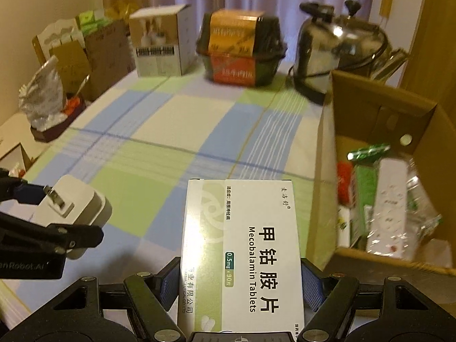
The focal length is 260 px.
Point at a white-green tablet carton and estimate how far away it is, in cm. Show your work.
Position in the image: (242, 256)
Endpoints: (181, 257), (300, 259)
Apparent size = √((300 - 181)² + (259 - 257)²) = 119 px
Actual size ≈ 6.2 cm
Distance from the camera = focal length × actual size / apparent size = 260 × 6.2 / 119 = 13.5 cm
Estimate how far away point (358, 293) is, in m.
0.081
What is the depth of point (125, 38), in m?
1.152
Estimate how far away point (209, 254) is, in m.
0.130
